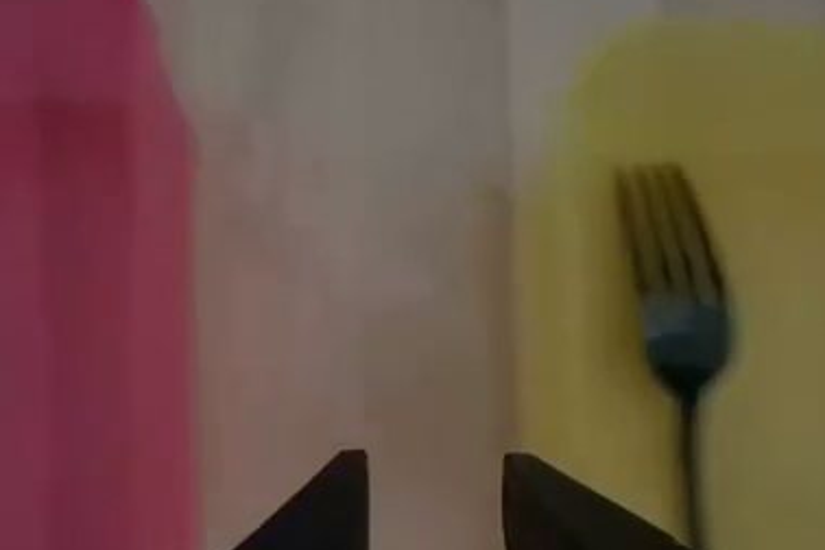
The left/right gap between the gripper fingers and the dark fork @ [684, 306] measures 7.6cm right.
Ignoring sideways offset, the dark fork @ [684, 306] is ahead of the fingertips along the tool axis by 10.3cm.
